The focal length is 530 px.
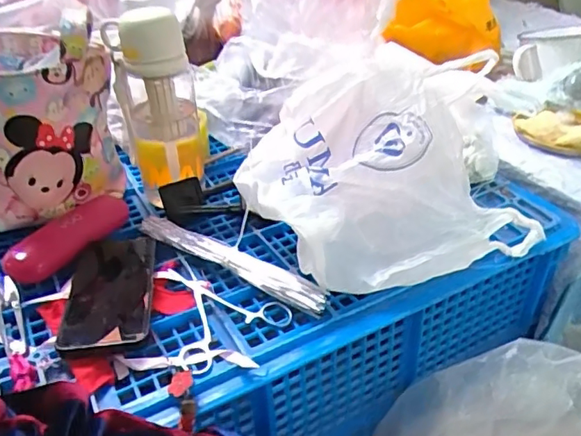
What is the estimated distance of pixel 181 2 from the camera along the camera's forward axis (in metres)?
0.849

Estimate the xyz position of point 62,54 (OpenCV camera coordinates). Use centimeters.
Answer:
(-23.6, -17.0, 55.6)

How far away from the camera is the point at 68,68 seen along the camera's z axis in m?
0.564

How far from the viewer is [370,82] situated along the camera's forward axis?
0.544 m

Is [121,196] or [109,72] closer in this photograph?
[109,72]

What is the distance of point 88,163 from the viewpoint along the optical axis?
595 mm

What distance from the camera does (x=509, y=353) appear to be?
51.7 cm

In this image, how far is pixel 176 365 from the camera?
1.534ft

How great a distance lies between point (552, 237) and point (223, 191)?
0.389 metres

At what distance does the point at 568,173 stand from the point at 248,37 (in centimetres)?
44.7

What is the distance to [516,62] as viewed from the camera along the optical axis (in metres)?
0.914

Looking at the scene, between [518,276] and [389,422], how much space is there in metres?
0.226

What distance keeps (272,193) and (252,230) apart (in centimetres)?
9.8

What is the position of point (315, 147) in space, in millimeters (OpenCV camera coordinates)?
(27, -74, 563)

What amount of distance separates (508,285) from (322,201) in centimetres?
25.4

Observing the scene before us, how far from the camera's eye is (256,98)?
0.666 metres

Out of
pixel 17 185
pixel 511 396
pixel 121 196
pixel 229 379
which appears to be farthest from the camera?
pixel 121 196

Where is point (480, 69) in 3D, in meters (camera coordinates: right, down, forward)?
(0.219, -0.171, 0.616)

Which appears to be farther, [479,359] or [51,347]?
[479,359]

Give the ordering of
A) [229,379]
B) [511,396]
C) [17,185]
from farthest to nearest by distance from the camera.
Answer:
[17,185] → [511,396] → [229,379]

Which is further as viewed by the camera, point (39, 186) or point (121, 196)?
point (121, 196)

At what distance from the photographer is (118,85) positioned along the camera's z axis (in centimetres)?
63.3

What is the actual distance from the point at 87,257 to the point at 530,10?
3.808 feet
